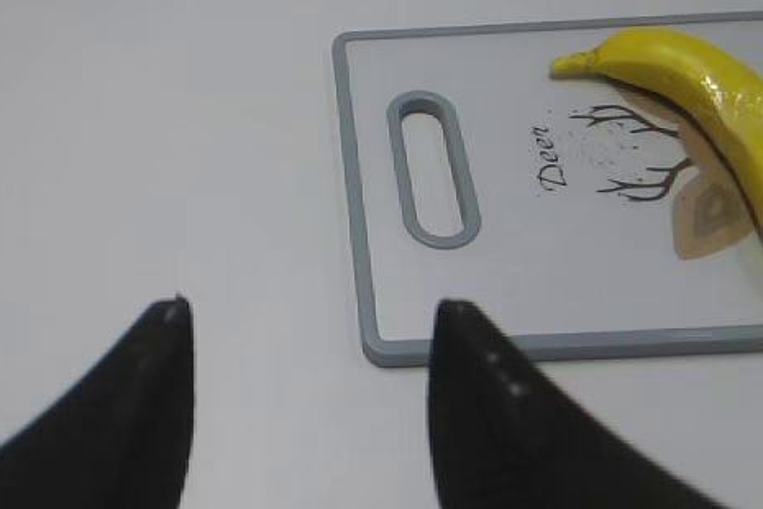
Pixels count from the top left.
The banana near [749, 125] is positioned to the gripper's right.
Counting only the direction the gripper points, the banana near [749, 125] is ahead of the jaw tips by 29.5 centimetres.
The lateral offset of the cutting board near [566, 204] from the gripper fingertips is 13.8 centimetres to the right.
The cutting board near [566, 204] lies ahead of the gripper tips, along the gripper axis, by 28.5 centimetres.
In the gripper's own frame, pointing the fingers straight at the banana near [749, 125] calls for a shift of 22.8 centimetres to the right and 6.3 centimetres down.
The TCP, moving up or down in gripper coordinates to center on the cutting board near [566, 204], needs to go 10.4 centimetres down.
